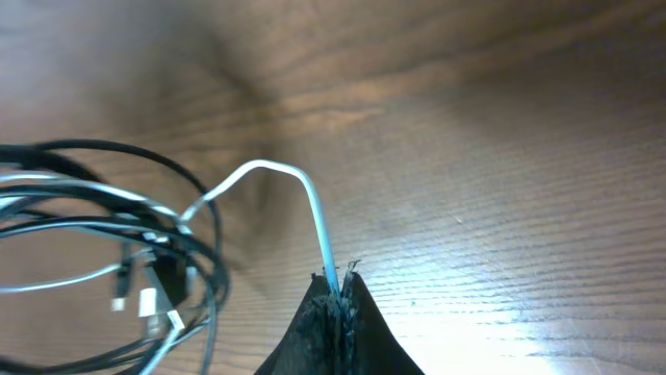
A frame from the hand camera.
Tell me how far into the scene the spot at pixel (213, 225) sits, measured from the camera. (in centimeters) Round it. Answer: About 29 centimeters
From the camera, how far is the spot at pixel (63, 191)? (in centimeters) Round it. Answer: About 15 centimeters
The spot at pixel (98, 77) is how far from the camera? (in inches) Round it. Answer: About 13 inches
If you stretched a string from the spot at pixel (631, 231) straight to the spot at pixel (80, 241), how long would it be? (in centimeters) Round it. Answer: About 47 centimeters
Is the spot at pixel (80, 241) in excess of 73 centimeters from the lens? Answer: No
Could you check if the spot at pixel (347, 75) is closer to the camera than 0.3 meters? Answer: Yes
